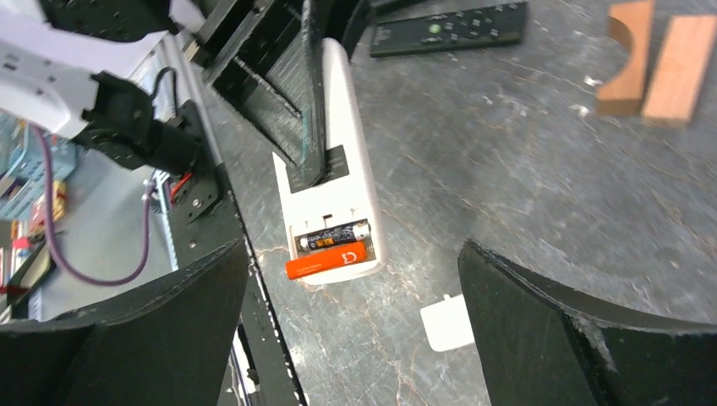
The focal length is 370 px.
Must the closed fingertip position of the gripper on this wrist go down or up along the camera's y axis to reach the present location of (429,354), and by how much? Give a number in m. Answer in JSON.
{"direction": "down", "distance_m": 0.102}

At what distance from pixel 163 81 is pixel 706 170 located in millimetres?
696

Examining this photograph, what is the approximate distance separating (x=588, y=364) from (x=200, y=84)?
610 millimetres

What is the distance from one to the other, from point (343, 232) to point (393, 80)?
0.237 m

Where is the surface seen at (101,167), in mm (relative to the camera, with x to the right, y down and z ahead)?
(-467, -68, 662)

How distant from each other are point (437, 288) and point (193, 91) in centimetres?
48.1

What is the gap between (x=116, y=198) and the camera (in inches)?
23.75

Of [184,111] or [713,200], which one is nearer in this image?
[713,200]

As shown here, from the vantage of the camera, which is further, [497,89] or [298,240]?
[497,89]

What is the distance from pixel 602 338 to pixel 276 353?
1.134 feet

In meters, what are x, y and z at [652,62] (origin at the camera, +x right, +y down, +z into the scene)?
(0.212, -0.102, 0.260)

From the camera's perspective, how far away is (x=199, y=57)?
0.195 metres

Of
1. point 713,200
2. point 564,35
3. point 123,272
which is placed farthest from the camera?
point 123,272

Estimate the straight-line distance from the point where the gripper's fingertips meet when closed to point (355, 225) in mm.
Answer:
41

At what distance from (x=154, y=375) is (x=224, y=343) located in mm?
43

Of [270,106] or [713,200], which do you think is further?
[713,200]

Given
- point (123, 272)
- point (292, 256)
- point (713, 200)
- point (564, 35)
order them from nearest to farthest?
1. point (292, 256)
2. point (713, 200)
3. point (564, 35)
4. point (123, 272)

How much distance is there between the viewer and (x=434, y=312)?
29.2cm

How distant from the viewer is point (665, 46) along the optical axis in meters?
0.246

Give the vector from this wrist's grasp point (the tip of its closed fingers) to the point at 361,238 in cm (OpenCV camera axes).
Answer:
(0.4, 0.1, 4.0)

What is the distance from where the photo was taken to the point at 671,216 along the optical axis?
23.4 centimetres

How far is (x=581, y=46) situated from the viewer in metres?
0.289

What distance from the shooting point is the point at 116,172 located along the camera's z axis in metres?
0.628

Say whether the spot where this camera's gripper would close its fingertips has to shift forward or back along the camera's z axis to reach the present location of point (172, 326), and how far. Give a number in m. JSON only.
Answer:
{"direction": "back", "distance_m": 0.062}

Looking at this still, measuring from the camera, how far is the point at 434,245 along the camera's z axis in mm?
309

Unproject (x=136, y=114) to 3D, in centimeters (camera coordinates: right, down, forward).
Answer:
(-25.1, -10.2, 41.3)

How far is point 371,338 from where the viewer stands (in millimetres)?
316
